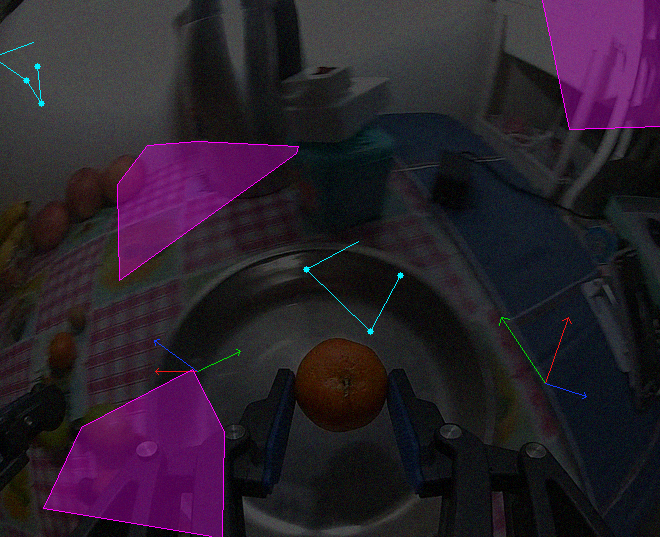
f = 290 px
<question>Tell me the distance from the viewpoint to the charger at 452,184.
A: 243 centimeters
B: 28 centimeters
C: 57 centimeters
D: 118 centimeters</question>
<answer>B: 28 centimeters</answer>
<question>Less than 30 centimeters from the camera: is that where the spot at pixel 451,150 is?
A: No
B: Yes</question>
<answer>A: No</answer>
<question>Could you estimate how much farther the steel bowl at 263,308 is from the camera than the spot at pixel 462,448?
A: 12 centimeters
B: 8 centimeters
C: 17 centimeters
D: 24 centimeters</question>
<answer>C: 17 centimeters</answer>
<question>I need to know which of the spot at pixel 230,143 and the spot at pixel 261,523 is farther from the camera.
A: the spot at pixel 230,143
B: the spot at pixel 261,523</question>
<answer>A: the spot at pixel 230,143</answer>
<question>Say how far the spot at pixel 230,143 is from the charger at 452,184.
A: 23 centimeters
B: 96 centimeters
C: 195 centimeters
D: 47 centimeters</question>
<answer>A: 23 centimeters</answer>
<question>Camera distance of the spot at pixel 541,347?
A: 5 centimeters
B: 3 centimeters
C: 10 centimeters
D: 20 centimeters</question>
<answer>D: 20 centimeters</answer>
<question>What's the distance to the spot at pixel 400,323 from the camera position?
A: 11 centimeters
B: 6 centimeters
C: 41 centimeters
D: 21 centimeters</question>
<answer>D: 21 centimeters</answer>
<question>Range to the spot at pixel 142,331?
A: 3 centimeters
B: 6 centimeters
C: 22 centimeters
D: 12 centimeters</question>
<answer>C: 22 centimeters</answer>
